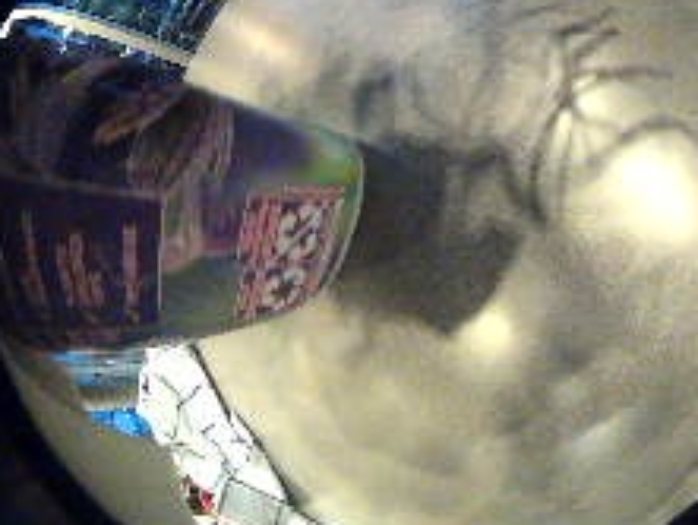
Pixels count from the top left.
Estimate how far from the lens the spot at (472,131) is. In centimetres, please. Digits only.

6.1

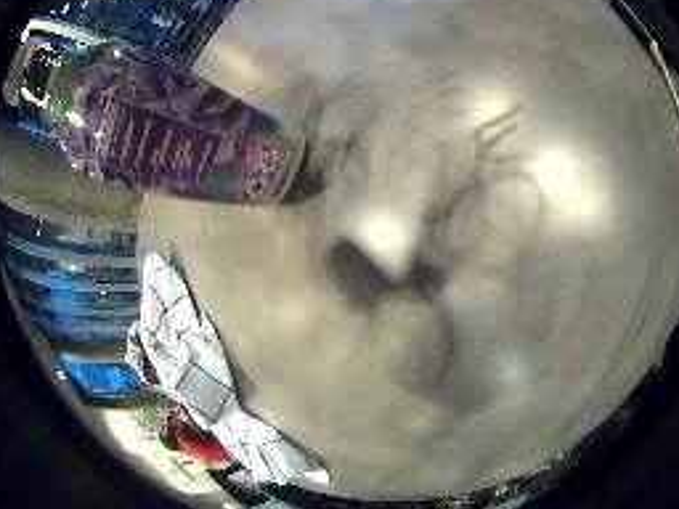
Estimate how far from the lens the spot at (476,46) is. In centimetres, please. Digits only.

5.7

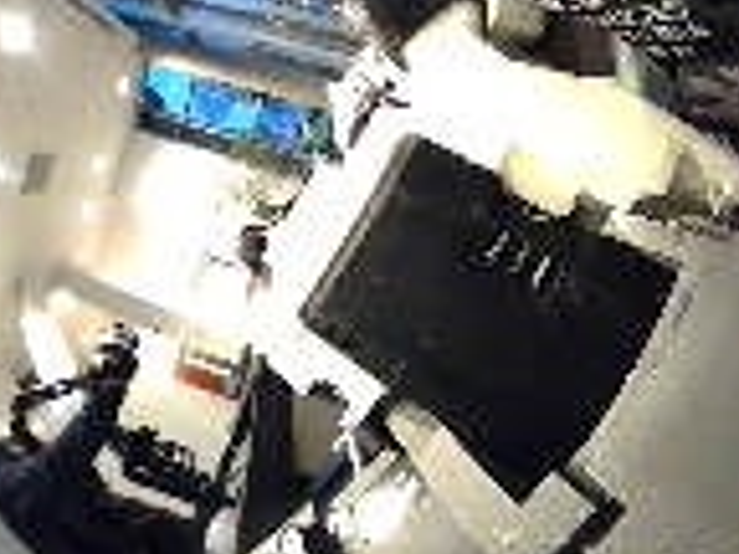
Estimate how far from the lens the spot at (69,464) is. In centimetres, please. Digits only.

83.9

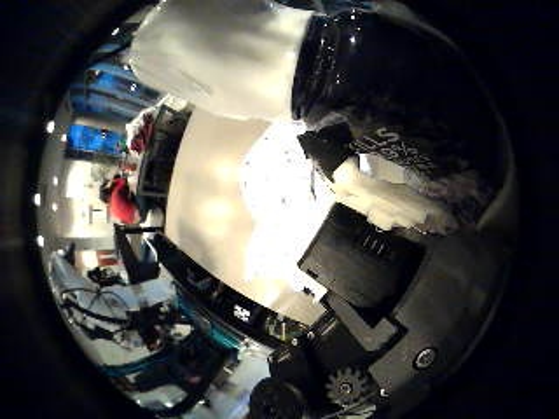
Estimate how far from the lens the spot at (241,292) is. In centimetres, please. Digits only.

32.1

